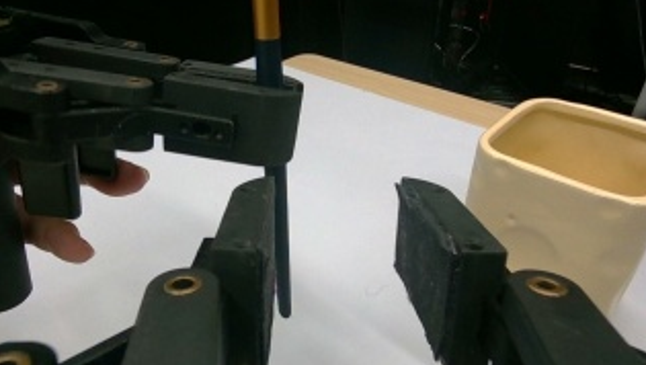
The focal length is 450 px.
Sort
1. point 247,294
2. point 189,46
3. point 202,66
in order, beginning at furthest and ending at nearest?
point 189,46 > point 202,66 > point 247,294

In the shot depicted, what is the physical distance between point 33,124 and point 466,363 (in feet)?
0.36

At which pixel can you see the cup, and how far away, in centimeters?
(571, 187), 19.6 centimeters

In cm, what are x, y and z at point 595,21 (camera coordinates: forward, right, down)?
(181.4, 107.3, -63.6)

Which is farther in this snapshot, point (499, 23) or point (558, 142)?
point (499, 23)

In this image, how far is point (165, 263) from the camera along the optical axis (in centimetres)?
31.5

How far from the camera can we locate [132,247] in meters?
0.33

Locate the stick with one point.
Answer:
[263,3]

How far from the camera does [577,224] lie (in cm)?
20.1

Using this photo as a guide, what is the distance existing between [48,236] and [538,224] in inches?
8.55

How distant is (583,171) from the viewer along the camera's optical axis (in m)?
0.27

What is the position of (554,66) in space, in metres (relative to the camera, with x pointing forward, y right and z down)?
(1.848, 0.932, -0.469)

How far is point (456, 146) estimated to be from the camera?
1.442ft

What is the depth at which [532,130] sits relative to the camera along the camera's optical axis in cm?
26.7

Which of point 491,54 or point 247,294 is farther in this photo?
point 491,54

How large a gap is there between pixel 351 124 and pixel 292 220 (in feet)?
0.56

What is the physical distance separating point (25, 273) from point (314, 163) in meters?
0.28

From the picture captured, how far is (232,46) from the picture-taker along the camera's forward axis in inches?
62.73

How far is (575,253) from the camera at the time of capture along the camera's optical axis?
0.21m
